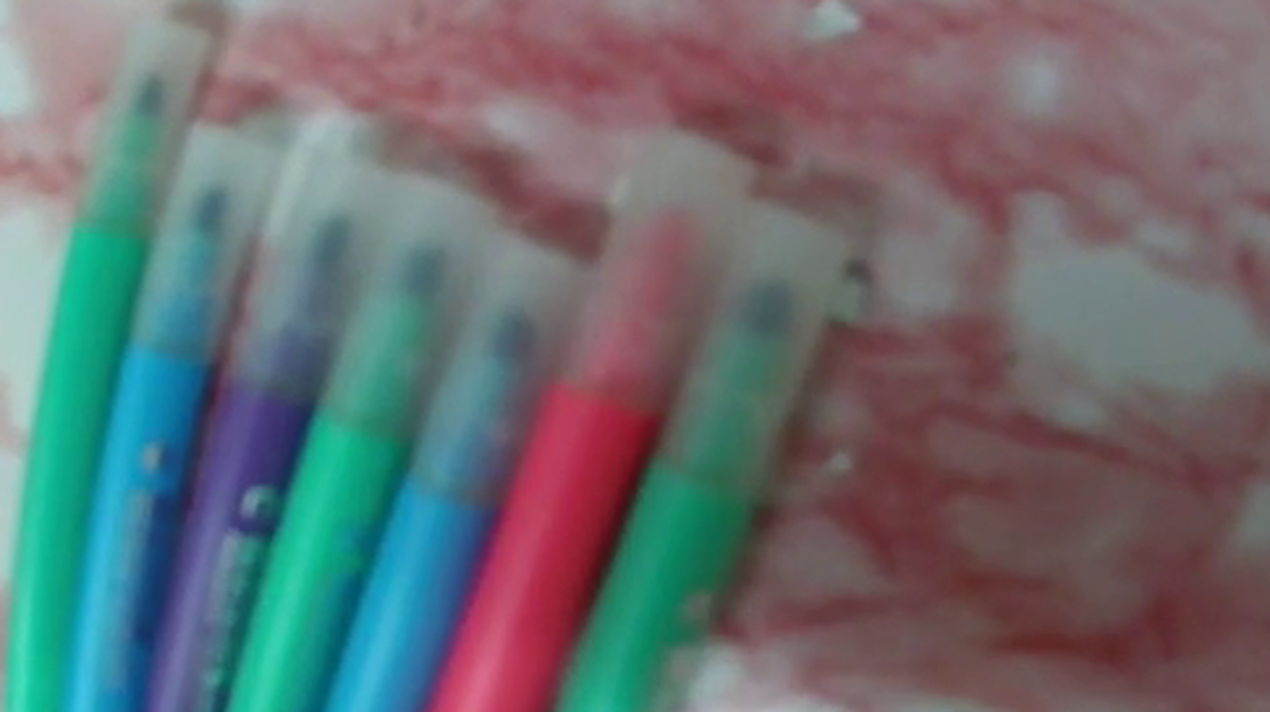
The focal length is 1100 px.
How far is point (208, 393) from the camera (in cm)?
15.4
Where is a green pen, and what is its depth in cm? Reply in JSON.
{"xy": [689, 524], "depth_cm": 13.7}
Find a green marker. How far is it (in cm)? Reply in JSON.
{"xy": [354, 459], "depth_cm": 14.4}
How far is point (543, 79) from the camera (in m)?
0.15
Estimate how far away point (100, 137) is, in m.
0.16
